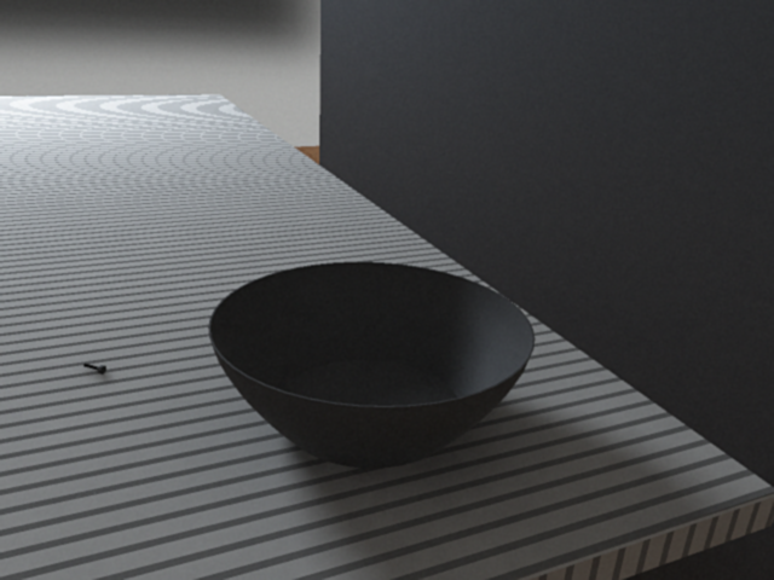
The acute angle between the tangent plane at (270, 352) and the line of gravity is 35 degrees.
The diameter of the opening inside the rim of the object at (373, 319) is 21.6 centimeters.
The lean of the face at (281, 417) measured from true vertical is 28 degrees.
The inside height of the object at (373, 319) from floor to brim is 7.0 centimeters.
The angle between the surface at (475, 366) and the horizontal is 54 degrees.
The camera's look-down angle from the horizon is 23 degrees.
